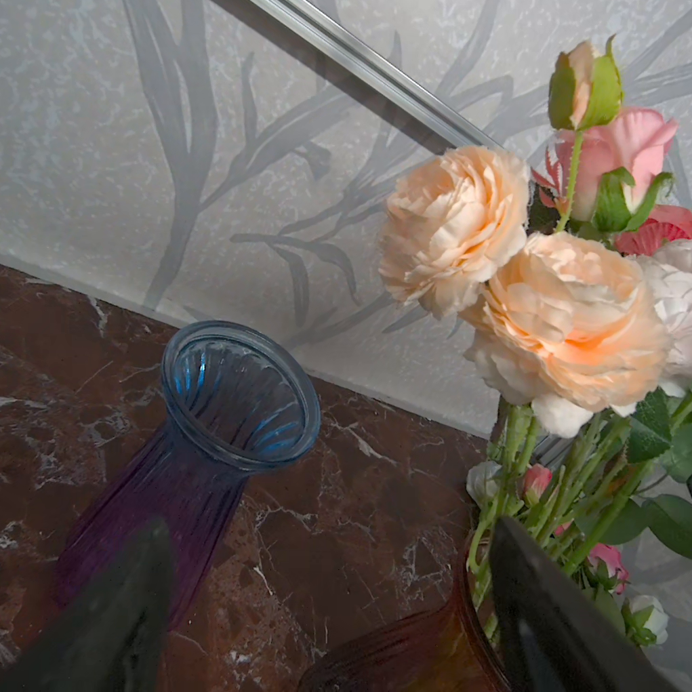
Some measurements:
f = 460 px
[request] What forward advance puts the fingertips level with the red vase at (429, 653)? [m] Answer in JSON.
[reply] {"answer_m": 0.091}
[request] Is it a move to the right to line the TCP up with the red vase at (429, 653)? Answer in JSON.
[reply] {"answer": true}
